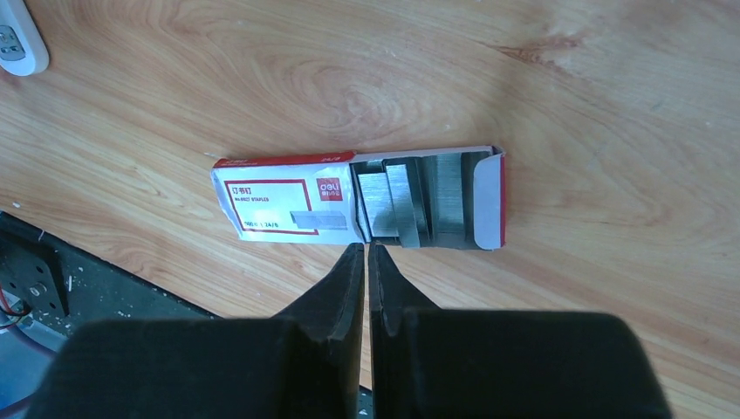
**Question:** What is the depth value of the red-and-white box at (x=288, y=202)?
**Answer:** 16.0 cm.

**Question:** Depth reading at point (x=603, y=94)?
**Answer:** 11.4 cm.

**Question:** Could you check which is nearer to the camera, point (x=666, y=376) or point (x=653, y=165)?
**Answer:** Point (x=653, y=165).

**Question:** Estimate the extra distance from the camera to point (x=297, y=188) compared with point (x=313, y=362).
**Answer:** 11.0 cm.

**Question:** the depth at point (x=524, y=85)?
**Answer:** 12.0 cm.

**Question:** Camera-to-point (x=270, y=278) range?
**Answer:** 20.8 cm.

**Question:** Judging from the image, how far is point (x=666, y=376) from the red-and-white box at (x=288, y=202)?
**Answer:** 17.4 cm.

